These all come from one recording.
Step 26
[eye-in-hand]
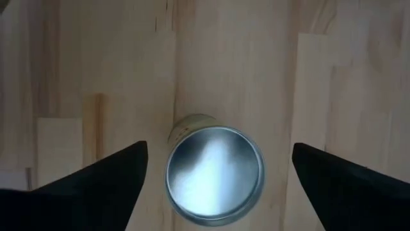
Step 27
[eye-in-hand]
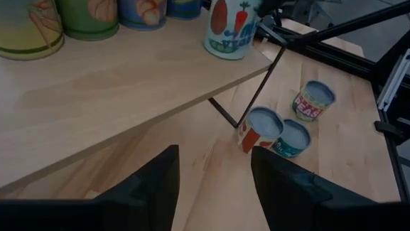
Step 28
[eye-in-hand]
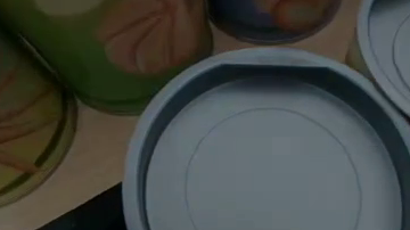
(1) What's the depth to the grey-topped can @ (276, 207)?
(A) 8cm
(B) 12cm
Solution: (A) 8cm
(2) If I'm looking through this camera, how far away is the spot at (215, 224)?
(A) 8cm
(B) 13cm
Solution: (A) 8cm
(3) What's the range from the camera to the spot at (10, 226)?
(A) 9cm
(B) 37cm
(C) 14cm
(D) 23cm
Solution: (C) 14cm
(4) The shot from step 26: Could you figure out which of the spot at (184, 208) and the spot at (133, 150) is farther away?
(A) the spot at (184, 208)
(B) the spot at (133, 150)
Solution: (A) the spot at (184, 208)
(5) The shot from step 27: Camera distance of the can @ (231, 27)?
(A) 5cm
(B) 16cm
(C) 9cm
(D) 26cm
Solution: (D) 26cm
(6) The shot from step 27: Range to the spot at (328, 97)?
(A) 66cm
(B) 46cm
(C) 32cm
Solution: (B) 46cm
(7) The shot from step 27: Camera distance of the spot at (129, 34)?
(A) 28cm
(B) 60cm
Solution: (A) 28cm
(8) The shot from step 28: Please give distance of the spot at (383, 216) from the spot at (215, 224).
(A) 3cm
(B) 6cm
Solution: (A) 3cm
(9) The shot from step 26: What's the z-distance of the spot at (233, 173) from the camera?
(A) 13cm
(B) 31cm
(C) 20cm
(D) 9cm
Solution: (A) 13cm
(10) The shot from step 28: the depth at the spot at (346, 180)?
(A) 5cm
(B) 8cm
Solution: (B) 8cm
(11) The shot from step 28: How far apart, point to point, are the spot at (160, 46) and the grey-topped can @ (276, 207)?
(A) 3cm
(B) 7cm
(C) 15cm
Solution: (B) 7cm
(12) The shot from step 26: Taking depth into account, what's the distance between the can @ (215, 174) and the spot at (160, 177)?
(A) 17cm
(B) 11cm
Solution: (B) 11cm
